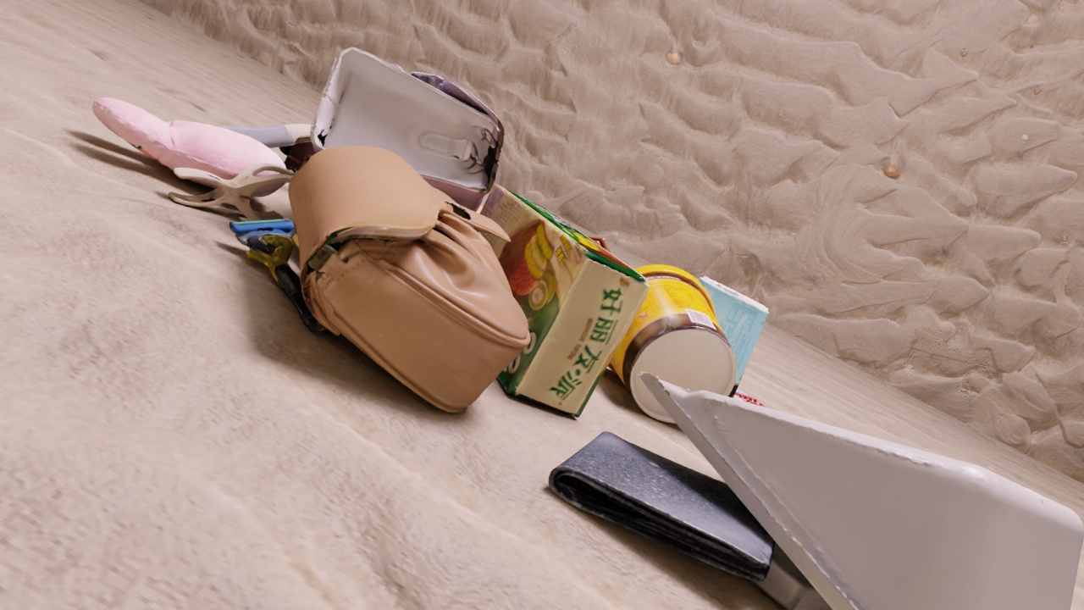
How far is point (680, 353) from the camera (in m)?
0.64
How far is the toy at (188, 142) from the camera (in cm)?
66.9
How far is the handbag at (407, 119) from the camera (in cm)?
67.5
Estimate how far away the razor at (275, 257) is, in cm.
51.2
